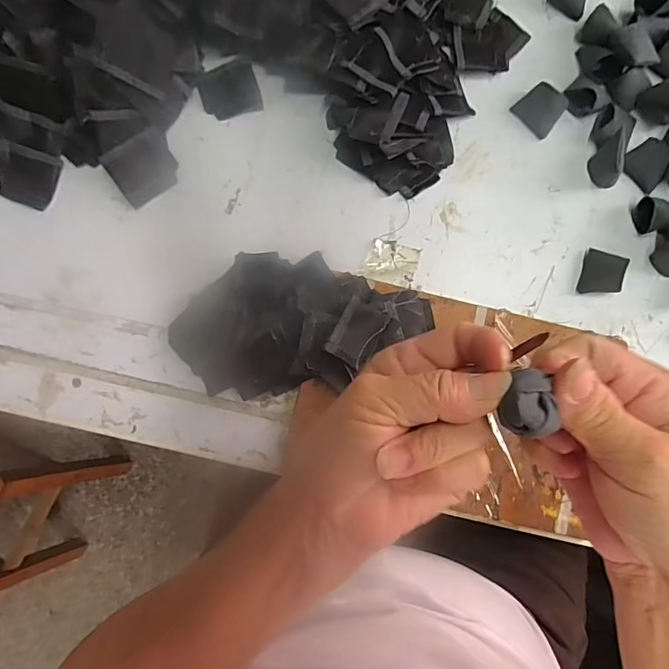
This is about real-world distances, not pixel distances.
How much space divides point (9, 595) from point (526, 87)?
1476mm

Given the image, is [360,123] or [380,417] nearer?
[380,417]

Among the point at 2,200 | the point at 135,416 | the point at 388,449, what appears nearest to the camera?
the point at 388,449

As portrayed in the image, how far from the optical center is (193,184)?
46.1 centimetres

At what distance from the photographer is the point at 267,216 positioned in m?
0.453

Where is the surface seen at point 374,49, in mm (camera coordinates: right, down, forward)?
(38, -242, 435)

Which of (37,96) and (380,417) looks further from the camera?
(37,96)

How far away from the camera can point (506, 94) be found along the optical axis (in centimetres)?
46.6

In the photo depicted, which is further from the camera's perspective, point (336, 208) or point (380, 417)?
point (336, 208)

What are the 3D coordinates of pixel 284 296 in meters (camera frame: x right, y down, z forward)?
(-0.040, -0.028, 0.409)

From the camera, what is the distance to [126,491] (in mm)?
1180

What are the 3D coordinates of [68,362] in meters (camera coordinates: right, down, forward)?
(-0.227, 0.028, 0.436)

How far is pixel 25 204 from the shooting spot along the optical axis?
465mm

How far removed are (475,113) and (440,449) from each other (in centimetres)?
39.2

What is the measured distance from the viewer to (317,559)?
0.195m

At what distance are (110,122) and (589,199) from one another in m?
0.433

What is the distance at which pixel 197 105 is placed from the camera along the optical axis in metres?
0.472

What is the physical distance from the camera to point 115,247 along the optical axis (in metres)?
0.451

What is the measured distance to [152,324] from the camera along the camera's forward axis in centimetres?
43.7

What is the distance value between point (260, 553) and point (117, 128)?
0.391 m

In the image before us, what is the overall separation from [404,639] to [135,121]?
459 millimetres

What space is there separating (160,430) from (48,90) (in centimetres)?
29.9

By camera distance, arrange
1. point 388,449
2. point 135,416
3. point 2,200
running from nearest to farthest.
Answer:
point 388,449 → point 135,416 → point 2,200
